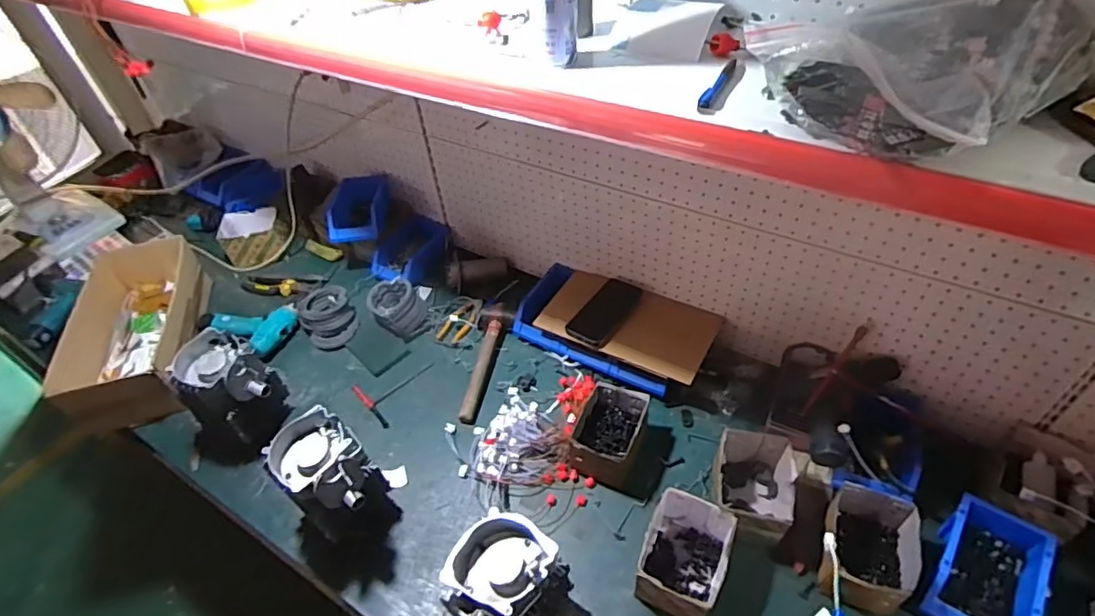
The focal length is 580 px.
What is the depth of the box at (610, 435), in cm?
100.2
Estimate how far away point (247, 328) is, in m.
1.239
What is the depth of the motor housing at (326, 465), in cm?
90.8
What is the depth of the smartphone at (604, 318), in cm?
115.0
